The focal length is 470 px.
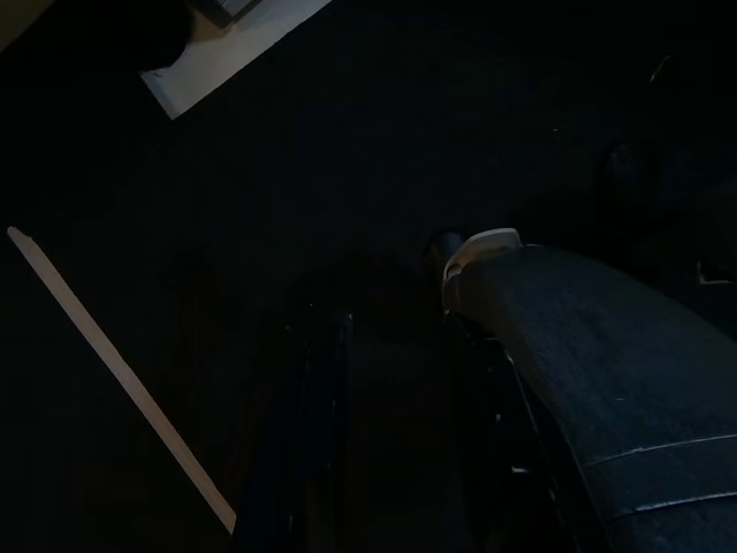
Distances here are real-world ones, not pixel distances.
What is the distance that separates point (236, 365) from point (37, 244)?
0.335m

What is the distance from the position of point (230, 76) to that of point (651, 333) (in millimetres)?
620

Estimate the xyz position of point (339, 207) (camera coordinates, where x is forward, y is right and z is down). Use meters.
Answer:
(0.641, -0.043, -0.093)

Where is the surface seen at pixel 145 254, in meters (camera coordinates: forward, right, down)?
(0.665, -0.319, -0.032)

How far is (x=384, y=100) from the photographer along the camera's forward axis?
2.046 feet

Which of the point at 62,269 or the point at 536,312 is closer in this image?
the point at 536,312

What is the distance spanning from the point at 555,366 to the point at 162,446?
706mm

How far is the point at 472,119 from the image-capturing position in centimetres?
61.7

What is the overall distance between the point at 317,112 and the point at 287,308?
0.875 feet

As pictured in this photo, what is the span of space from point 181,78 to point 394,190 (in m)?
0.315

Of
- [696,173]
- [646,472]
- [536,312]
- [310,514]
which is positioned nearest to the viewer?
[310,514]

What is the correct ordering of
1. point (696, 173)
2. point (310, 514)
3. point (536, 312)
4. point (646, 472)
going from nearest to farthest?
point (310, 514) < point (646, 472) < point (536, 312) < point (696, 173)

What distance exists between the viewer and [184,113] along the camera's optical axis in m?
0.637

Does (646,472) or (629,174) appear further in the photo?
(629,174)

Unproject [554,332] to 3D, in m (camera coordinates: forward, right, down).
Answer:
(0.135, 0.053, 0.016)

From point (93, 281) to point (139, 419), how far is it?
21.2 cm

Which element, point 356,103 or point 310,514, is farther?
point 356,103

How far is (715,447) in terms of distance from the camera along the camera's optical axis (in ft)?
0.321

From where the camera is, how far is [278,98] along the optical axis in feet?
2.062

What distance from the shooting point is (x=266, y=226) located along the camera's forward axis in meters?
0.645

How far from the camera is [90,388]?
68.0 centimetres

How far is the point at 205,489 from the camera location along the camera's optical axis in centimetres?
69.4

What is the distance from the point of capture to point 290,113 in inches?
24.78
